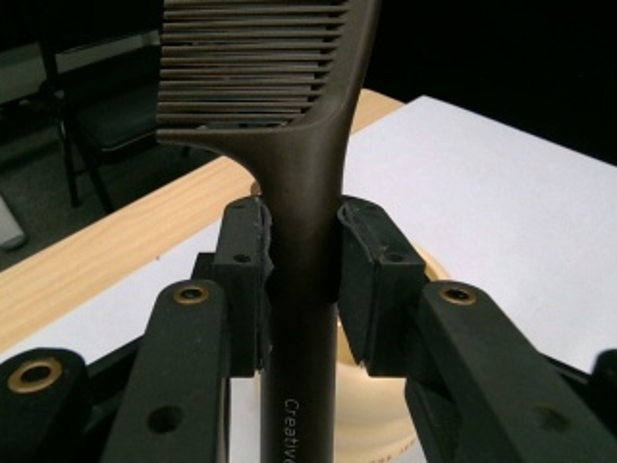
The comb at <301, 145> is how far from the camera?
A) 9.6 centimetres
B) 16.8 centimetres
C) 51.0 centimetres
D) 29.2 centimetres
A
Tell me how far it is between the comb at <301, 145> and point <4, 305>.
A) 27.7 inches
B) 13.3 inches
B
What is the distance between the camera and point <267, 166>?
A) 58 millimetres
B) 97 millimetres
B
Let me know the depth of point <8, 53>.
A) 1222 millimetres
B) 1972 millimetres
A
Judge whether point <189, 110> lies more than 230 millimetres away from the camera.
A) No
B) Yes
A
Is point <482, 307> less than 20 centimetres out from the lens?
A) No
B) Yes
B
